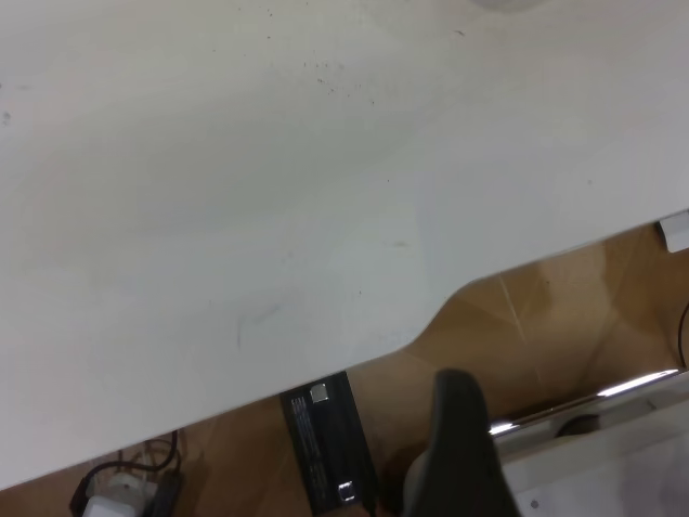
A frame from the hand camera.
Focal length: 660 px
Locate a black box and estimate the distance from the camera (mm). Return JSON.
=> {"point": [328, 454], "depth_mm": 1144}
Along the viewing direction, how far away is the spot at (179, 307) (mm)? Return JSON.
=> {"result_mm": 394}
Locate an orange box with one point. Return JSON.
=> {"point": null}
